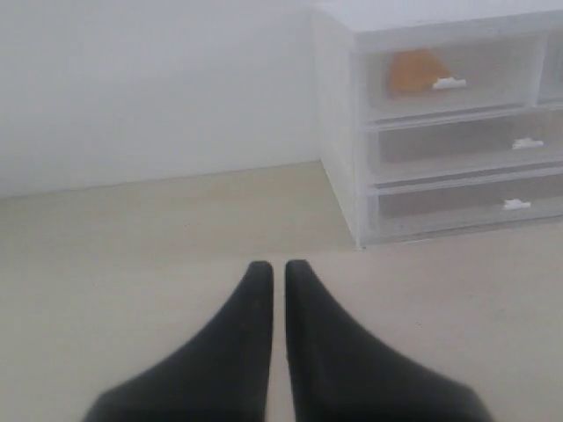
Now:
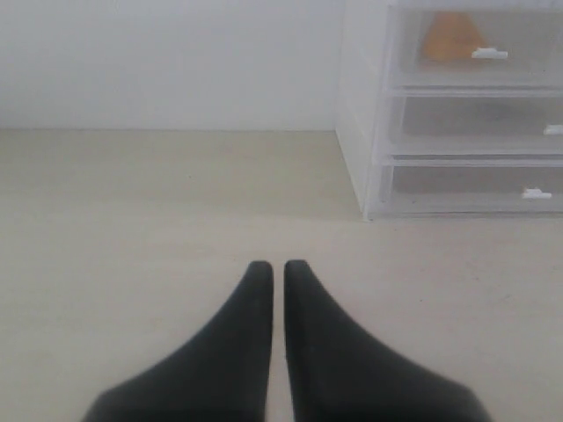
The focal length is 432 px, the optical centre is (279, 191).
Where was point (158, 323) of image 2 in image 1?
hidden
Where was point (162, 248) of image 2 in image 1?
[165, 301]
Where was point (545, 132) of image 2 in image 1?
[514, 146]
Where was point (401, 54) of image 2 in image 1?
[368, 92]
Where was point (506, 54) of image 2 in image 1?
[464, 81]
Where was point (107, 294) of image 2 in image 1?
[117, 355]
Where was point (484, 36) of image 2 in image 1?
[442, 68]
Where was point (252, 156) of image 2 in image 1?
[244, 196]
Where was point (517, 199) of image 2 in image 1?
[499, 211]
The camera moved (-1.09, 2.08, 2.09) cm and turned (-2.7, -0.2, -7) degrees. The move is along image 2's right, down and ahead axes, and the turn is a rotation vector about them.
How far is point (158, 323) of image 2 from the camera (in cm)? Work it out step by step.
Same point in image 1: hidden, so can't triangulate
Estimated depth: about 35.3 cm
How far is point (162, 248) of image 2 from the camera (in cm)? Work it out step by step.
Same point in image 1: (165, 301)
Lens distortion: small
Without the rotation = (165, 301) rotated by (2.7, 0.2, 7) degrees = (157, 265)
Disparity in y = 265 - 248 = 17 px
Pixels from centre = 265 - 191 = 74 px
Depth = (focal length * move down - pixels from centre * move ahead) / disparity = (432 * 2.08 - 74 * 2.09) / 17 = (898.56 - 154.66) / 17 = 743.9 / 17 = 43.8 cm
